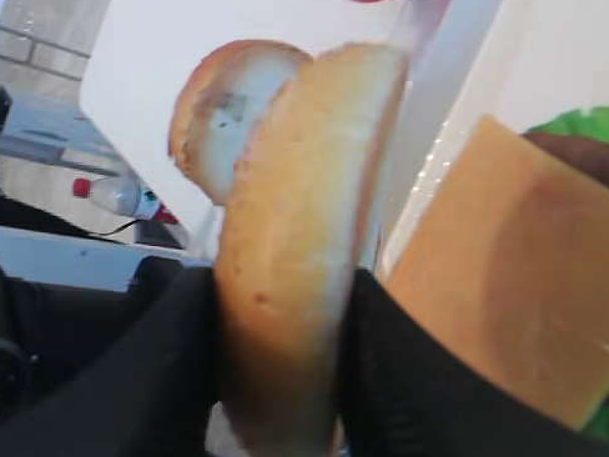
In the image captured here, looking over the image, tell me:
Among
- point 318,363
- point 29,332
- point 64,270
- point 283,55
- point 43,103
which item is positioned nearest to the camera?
point 318,363

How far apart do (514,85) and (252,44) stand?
124mm

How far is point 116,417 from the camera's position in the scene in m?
0.069

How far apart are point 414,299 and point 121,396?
0.551 feet

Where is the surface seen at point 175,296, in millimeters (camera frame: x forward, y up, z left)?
(103, -11, 22)

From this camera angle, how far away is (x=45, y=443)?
0.063 meters

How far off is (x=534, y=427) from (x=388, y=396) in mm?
18

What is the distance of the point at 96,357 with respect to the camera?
0.395 m

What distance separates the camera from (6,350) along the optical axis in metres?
0.343

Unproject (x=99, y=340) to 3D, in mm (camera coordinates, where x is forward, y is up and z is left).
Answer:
(397, -72, 133)

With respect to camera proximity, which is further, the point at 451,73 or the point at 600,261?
the point at 451,73

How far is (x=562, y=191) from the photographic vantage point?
19.7cm

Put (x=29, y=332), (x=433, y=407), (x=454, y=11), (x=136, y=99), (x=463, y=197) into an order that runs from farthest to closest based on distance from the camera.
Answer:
(x=136, y=99) → (x=29, y=332) → (x=454, y=11) → (x=463, y=197) → (x=433, y=407)

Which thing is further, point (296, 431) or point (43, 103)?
point (43, 103)

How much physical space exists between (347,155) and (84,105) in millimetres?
599

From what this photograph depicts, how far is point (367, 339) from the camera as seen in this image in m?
0.094

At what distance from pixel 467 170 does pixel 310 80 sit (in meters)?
0.126

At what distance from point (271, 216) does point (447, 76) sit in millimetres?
217

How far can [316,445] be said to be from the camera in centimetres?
10.6

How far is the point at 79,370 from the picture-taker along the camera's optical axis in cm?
38.8

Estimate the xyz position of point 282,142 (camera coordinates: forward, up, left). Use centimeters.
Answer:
(10.1, 1.4, 0.4)

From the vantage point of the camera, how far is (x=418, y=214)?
1.003 feet

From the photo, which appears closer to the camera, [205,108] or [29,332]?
[205,108]
